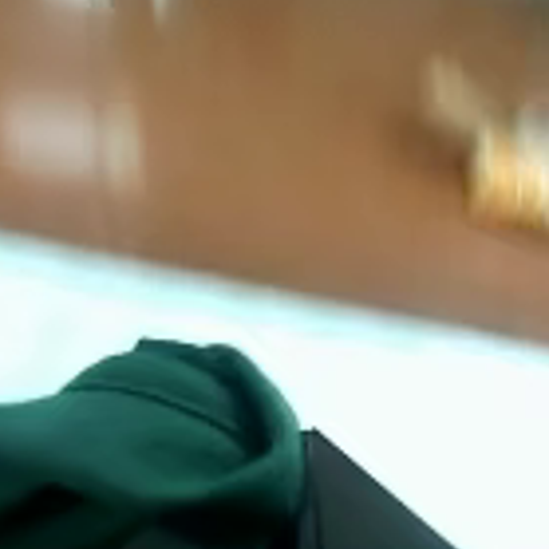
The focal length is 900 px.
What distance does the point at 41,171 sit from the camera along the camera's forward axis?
0.970 meters

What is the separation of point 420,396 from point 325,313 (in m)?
0.120

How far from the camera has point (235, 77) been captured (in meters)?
1.101

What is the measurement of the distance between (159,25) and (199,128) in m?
0.199

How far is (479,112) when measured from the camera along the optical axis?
1.099 metres

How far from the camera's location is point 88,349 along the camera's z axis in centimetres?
81.4

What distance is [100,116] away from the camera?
103.3cm

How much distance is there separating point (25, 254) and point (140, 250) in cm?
11.2

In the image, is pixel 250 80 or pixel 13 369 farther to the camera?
pixel 250 80

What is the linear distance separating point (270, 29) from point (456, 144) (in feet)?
0.968

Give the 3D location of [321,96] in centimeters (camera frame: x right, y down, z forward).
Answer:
(5.7, -21.5, 109.3)

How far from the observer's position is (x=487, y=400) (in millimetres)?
812

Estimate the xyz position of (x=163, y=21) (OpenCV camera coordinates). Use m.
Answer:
(-0.141, -0.323, 1.158)

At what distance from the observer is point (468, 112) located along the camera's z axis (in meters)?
1.096

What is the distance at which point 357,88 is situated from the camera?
1.108 metres

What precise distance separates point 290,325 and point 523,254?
10.91 inches

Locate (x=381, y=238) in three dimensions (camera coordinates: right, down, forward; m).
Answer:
(0.112, -0.037, 0.952)

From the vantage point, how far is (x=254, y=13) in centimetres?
119.0

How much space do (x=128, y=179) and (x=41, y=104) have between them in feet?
0.508
